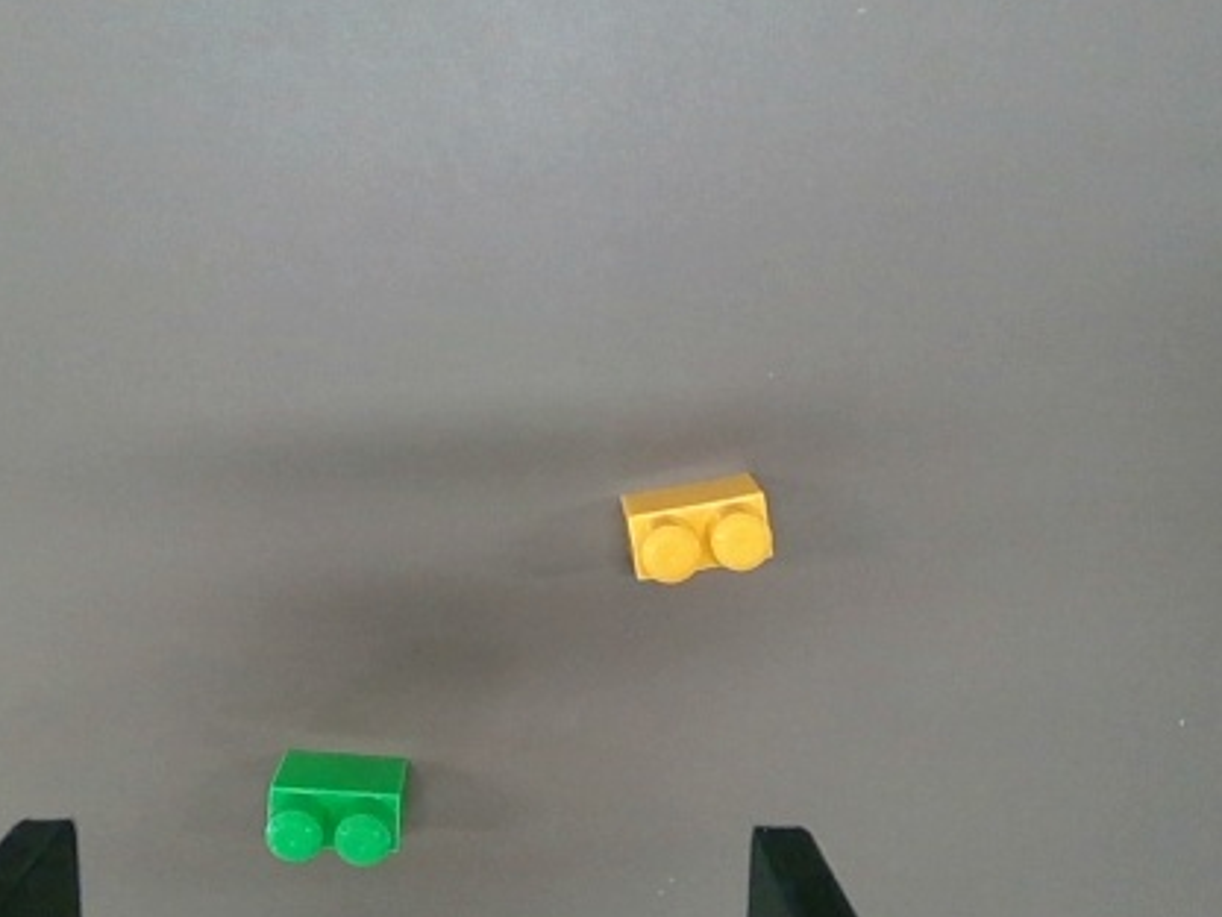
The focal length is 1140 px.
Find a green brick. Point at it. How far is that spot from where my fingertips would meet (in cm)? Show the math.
Where the fingertips would meet: at (419, 851), depth ~ 16.4 cm
Green brick: at (339, 806), depth ~ 54.0 cm
Ahead = object depth - fingertip depth = 54.0 - 16.4 = 37.6 cm
Right of the fingertips ~ -6.2 cm
Down from the fingertips ~ 12.1 cm
Straight-line distance = sqrt(ahead**2 + right**2 + down**2) = sqrt(37.6**2 + (-6.2)**2 + 12.1**2) = 40.0 cm
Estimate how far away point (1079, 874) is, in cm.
58.5
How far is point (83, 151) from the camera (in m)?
0.518
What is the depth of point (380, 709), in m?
0.571
